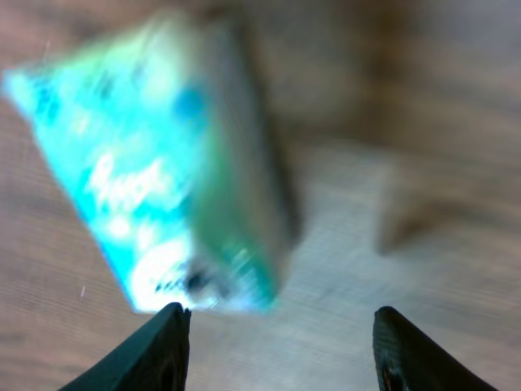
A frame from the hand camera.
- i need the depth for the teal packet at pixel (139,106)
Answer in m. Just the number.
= 0.074
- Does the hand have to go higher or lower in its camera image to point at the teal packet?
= up
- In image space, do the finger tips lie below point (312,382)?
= no
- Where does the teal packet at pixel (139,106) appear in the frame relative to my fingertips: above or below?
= above
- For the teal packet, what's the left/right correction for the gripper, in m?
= left 0.031
